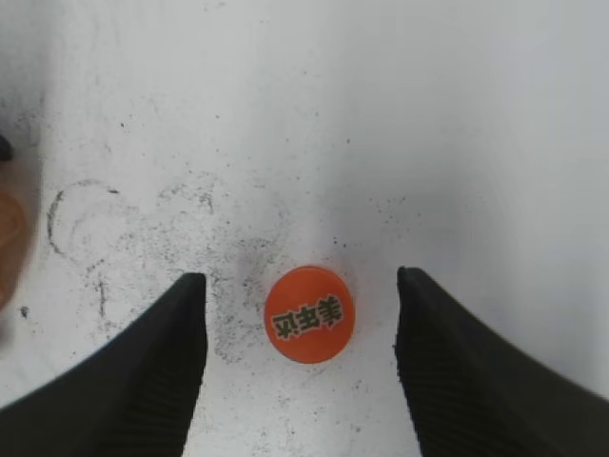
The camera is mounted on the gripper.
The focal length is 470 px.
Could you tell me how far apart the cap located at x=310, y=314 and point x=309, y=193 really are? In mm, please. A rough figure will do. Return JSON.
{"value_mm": 40}
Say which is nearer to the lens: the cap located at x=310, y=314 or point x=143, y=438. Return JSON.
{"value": "point x=143, y=438"}
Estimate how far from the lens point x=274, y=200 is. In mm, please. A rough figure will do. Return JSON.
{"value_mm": 158}
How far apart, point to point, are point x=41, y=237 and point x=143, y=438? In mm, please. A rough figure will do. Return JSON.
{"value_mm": 116}
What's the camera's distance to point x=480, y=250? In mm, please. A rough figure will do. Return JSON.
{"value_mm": 151}
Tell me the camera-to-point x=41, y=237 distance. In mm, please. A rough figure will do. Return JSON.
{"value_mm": 166}
